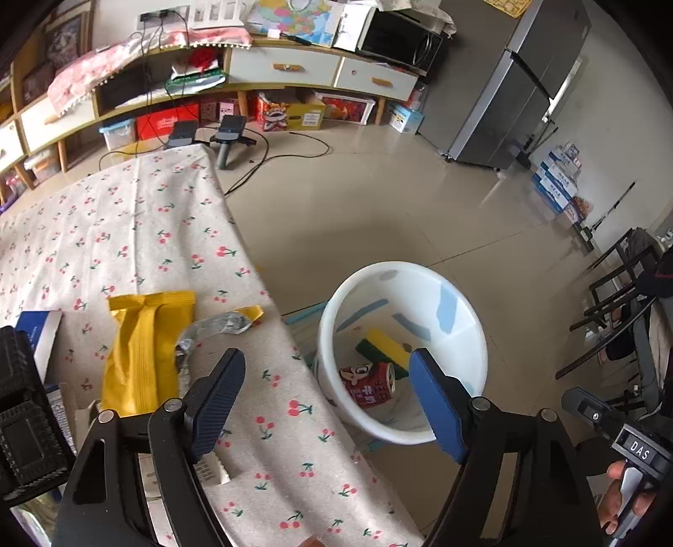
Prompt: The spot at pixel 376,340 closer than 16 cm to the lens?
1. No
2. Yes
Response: 1. No

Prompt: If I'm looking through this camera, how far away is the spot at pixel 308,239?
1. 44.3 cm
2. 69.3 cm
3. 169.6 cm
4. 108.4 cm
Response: 2. 69.3 cm

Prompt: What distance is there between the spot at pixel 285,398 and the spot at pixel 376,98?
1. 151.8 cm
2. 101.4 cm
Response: 1. 151.8 cm

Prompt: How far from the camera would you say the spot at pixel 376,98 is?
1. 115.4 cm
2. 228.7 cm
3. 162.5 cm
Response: 1. 115.4 cm

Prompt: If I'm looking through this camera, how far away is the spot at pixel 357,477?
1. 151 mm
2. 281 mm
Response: 1. 151 mm

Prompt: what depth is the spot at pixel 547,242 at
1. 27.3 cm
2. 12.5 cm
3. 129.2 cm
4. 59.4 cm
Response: 3. 129.2 cm

